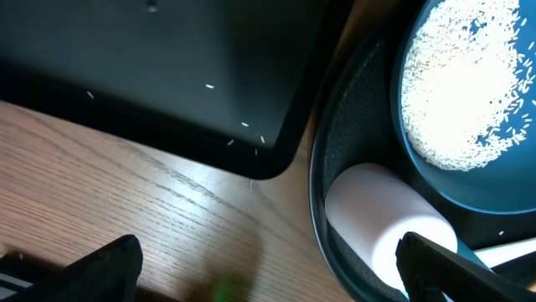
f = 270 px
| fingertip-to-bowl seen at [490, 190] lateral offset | right: 19 cm |
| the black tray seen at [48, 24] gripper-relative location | left: 17 cm, up: 7 cm and forward: 15 cm |
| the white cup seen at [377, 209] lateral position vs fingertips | right: 7 cm |
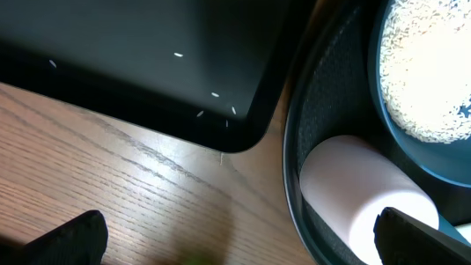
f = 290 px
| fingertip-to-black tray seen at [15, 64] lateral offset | left: 17 cm |
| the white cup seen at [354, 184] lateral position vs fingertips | right: 7 cm |
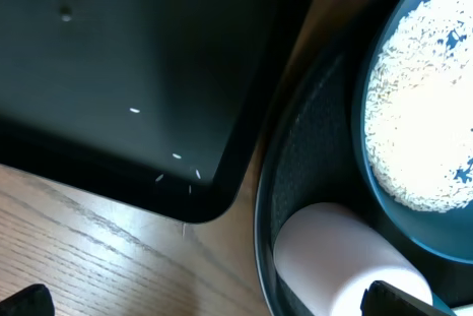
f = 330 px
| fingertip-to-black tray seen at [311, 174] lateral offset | right: 7 cm |
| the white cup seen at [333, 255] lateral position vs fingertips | right: 7 cm |
